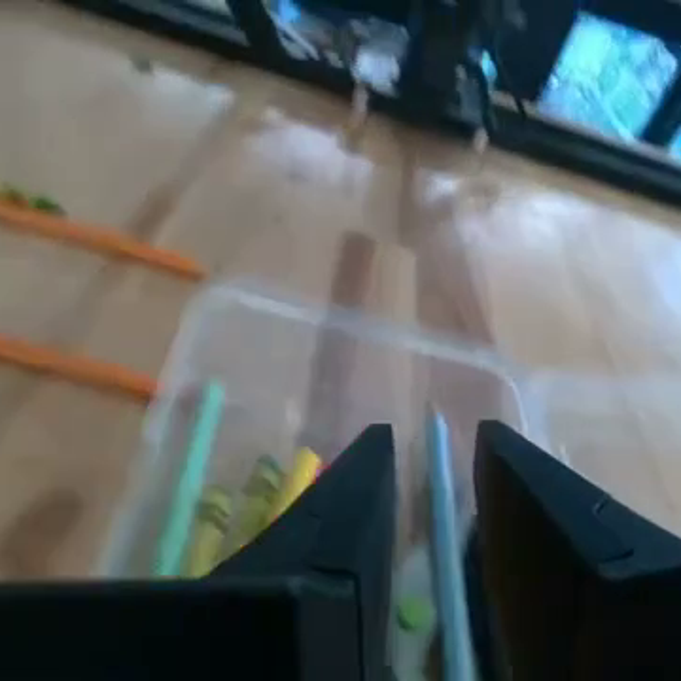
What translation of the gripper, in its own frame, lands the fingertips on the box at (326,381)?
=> 3.0 centimetres left / 4.7 centimetres down / 13.6 centimetres forward.
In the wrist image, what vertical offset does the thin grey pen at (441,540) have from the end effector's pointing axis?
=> 7.1 centimetres down.
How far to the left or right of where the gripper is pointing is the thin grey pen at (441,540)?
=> 1.1 centimetres right.
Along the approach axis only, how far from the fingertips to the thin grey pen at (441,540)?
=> 6.6 centimetres.
